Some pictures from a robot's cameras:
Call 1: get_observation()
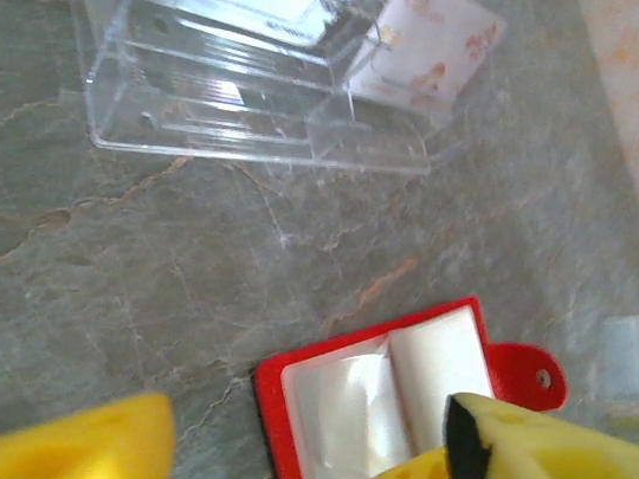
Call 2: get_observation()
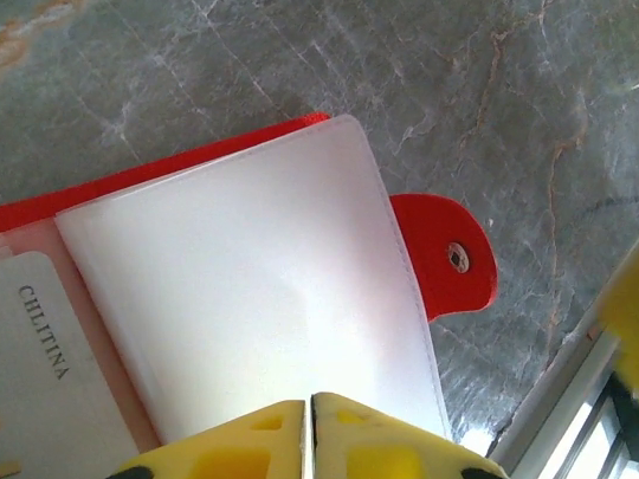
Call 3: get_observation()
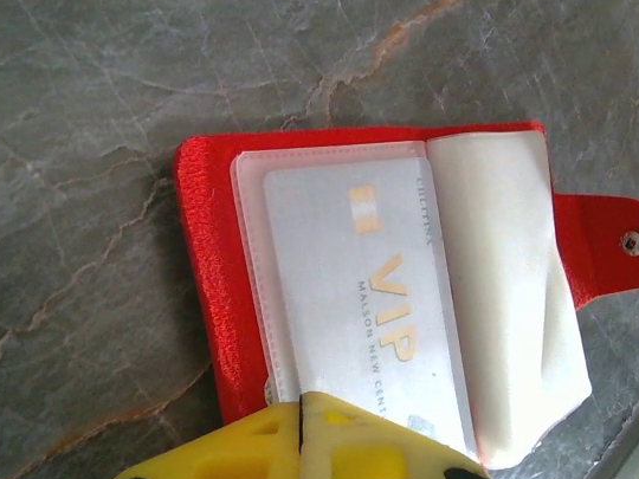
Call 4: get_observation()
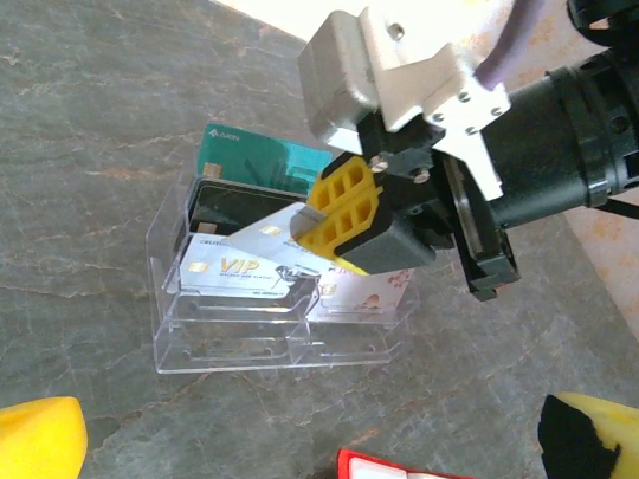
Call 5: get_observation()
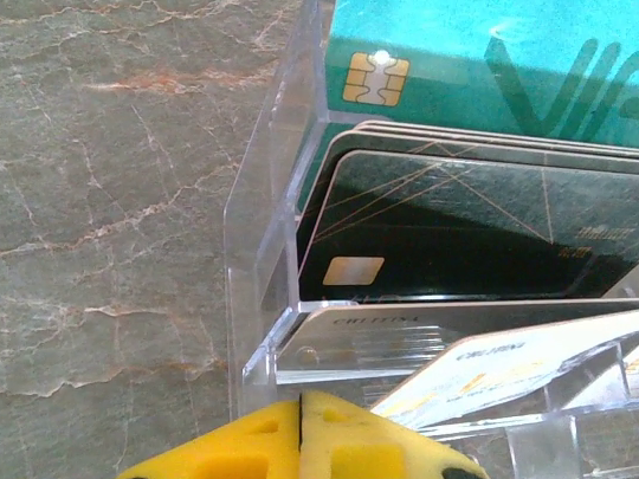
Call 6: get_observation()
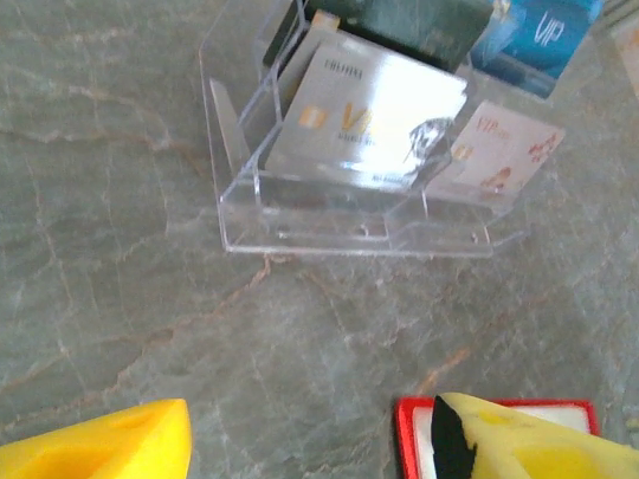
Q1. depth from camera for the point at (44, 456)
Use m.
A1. It's 0.068 metres away.

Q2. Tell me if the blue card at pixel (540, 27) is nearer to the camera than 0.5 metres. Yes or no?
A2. yes

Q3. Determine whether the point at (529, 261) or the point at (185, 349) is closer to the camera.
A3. Pretty sure it's the point at (185, 349).

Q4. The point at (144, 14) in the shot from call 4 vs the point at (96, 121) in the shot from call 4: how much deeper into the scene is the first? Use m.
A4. by 0.113 metres

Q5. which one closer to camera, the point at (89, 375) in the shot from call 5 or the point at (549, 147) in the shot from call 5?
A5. The point at (549, 147) in the shot from call 5 is nearer the lens.

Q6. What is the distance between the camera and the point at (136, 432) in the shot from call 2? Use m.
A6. It's about 0.090 metres away.

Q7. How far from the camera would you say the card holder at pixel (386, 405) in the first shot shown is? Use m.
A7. It's 0.203 metres away.

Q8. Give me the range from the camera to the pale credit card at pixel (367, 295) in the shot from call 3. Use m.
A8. It's roughly 0.110 metres from the lens.

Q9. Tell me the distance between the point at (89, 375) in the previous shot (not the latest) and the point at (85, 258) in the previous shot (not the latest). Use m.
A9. Around 0.036 metres.

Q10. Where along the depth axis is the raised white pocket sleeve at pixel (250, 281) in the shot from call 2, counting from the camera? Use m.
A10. Looks like 0.106 metres.

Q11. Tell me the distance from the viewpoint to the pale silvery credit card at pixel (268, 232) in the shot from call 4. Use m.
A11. I'd say 0.273 metres.

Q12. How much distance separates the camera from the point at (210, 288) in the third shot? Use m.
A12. It's 0.088 metres away.

